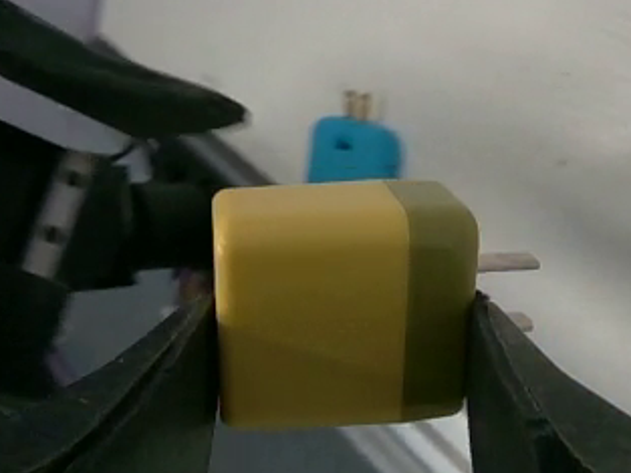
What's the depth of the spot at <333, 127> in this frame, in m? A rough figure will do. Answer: 0.46
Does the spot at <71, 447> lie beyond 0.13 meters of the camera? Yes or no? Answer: no
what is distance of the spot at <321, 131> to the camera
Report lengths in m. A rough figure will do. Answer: 0.47
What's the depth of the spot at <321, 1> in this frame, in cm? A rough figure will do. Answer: 49
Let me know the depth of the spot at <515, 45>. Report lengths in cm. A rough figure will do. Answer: 37
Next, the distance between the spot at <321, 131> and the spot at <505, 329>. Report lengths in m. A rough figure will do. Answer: 0.36
